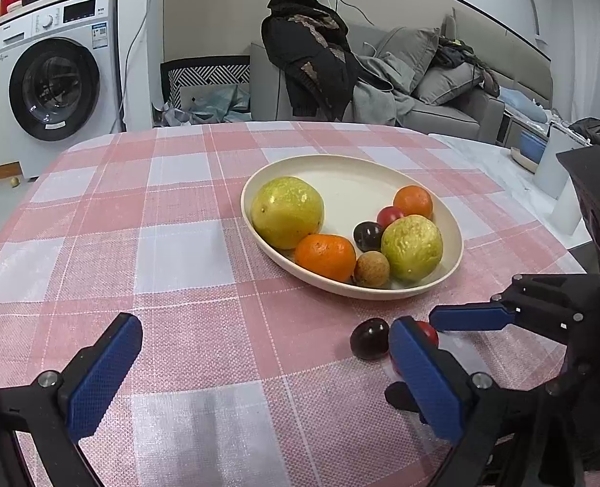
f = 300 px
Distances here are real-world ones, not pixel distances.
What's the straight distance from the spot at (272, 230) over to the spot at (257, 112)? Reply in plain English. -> Straight line: 165 centimetres.
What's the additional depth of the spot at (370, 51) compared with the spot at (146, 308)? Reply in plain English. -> The spot at (370, 51) is farther by 184 centimetres.
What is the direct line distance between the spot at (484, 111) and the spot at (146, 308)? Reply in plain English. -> Estimated: 208 centimetres.
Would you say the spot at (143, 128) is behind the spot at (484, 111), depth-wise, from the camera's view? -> nope
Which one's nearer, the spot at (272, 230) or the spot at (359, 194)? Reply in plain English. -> Should be the spot at (272, 230).
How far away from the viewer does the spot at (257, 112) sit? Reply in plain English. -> About 165 centimetres from the camera.
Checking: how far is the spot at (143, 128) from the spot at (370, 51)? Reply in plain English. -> It comes to 189 centimetres.
